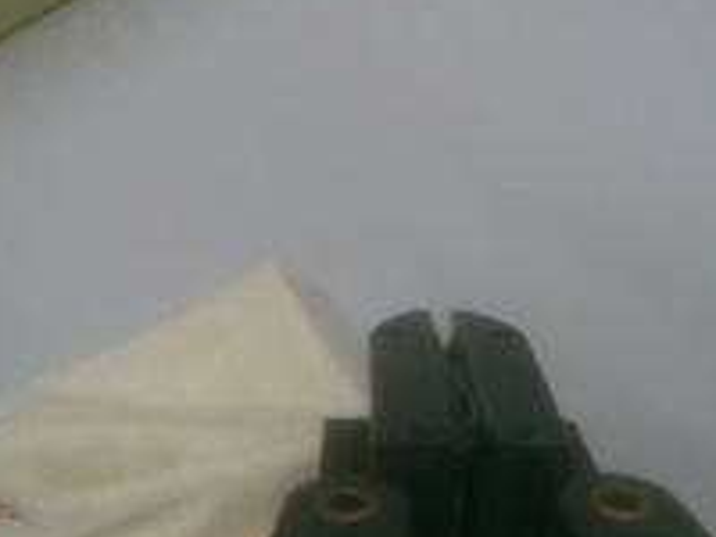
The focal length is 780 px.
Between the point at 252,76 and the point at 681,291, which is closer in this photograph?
the point at 681,291

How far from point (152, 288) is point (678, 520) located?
14.7 centimetres

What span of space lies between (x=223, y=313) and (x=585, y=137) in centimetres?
10.0

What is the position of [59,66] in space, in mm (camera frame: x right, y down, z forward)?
(-97, -65, 258)

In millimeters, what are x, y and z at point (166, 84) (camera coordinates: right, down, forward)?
(-58, -56, 243)

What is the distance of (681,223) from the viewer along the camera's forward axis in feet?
0.576

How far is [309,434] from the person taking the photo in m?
0.148

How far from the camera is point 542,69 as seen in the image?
21.8cm

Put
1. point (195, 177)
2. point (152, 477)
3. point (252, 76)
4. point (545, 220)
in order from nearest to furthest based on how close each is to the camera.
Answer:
point (152, 477) → point (545, 220) → point (195, 177) → point (252, 76)

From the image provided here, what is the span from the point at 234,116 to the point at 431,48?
6.1 cm

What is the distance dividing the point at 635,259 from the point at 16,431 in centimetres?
13.5

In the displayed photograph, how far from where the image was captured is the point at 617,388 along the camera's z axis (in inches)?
5.98

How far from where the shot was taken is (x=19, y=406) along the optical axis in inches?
6.62

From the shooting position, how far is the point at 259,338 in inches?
6.81

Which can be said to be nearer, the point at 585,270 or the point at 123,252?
the point at 585,270

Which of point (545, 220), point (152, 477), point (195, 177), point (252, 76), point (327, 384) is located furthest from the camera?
point (252, 76)

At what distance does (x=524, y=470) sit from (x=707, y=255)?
112 mm

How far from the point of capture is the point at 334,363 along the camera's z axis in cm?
16.5

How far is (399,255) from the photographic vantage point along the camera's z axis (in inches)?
7.21

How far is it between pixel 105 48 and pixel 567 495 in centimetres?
23.6

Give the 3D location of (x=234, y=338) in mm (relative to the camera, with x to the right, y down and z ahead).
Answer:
(-28, 16, 174)

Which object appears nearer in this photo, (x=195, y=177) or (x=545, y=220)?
(x=545, y=220)

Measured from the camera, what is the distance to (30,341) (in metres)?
0.185
